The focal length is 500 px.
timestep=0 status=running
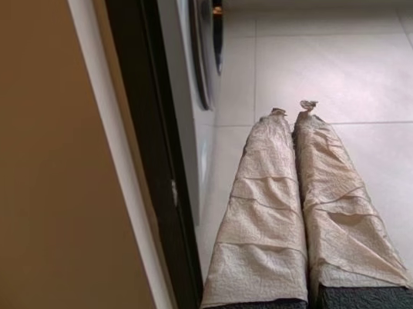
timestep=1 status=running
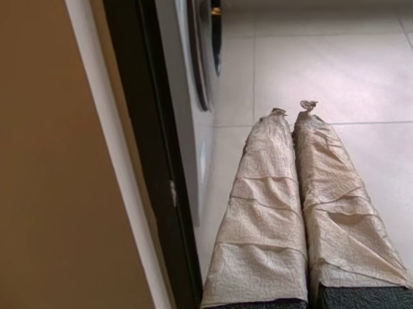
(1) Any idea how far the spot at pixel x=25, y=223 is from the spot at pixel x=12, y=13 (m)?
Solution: 0.283 meters
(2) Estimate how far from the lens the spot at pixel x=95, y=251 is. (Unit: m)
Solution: 0.664 meters
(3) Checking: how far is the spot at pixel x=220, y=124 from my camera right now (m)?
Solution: 1.628 meters
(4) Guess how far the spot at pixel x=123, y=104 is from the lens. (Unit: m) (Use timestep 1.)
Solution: 0.613 meters
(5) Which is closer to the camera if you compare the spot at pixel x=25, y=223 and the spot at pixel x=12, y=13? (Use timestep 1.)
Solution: the spot at pixel x=12, y=13
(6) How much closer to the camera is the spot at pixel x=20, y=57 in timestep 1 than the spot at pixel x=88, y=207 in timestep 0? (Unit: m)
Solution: 0.130 meters
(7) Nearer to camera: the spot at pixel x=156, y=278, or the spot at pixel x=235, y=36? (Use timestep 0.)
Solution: the spot at pixel x=156, y=278
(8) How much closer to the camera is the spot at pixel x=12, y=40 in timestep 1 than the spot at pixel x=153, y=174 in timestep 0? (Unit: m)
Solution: 0.222 meters
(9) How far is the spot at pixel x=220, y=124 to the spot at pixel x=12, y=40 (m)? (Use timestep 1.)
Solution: 1.177 meters
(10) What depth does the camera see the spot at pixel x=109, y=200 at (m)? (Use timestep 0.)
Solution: 0.603 meters
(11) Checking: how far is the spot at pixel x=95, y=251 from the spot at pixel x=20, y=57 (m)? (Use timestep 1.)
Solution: 0.283 meters
